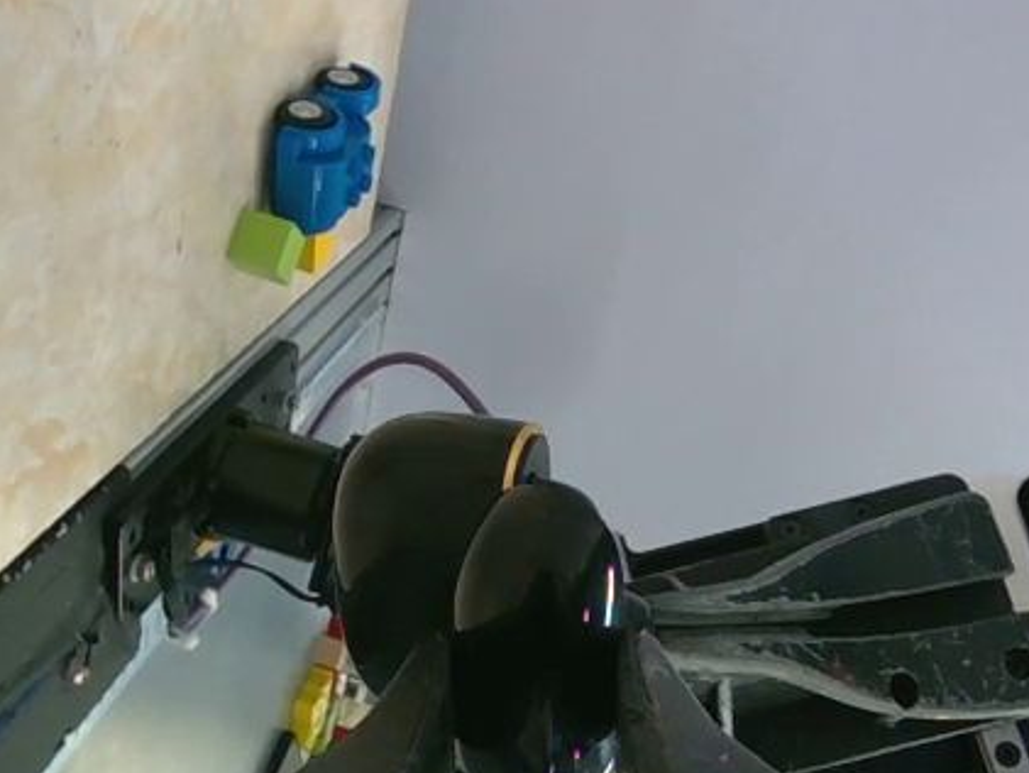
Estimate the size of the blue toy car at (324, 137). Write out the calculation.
True size: about 8.6 cm
Edge pixels: (317, 234), (330, 68)
Size in the image = sqrt((330 - 317)^2 + (234 - 68)^2) = 167 px
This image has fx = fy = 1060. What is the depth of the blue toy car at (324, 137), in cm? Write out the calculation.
Distance from the camera = focal length * true size / size in the image = 1060 * 8.6 / 167 = 54.6 cm
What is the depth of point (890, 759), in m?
0.257
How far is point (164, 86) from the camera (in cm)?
38.7
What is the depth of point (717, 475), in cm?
84.8
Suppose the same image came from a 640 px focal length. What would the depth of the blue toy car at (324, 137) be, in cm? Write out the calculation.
Distance from the camera = focal length * true size / size in the image = 640 * 8.6 / 167 = 33.0 cm
